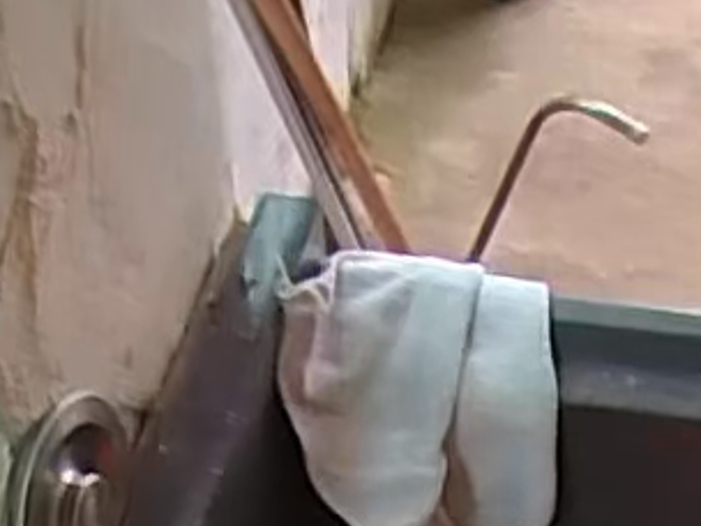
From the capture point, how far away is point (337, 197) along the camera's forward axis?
3.429 ft

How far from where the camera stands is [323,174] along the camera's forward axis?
3.383 feet

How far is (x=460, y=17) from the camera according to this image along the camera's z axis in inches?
79.45

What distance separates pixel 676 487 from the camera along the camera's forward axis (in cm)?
63.3

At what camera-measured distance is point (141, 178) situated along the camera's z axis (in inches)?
21.38

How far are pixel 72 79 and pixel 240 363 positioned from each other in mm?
157

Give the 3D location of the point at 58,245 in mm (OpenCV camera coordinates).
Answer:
(-96, -5, 466)

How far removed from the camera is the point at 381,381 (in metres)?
0.627

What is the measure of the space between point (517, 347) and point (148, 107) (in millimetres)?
199

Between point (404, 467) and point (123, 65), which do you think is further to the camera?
point (404, 467)

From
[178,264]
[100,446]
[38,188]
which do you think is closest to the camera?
[38,188]

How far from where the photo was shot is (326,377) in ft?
2.037

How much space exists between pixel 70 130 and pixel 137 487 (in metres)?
0.132

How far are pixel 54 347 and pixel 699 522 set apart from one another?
32.9cm

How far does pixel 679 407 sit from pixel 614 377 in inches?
1.26

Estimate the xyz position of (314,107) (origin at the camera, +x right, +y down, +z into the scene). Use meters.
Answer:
(-0.024, -0.106, 0.975)

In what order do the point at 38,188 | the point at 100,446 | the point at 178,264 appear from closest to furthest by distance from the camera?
1. the point at 38,188
2. the point at 100,446
3. the point at 178,264

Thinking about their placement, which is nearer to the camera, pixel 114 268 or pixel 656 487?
pixel 114 268

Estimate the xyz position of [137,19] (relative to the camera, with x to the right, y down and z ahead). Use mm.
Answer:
(-77, -87, 520)

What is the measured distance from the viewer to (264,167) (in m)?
1.619

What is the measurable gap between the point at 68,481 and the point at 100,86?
5.27 inches

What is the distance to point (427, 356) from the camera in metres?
0.627

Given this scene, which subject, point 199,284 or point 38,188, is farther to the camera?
point 199,284
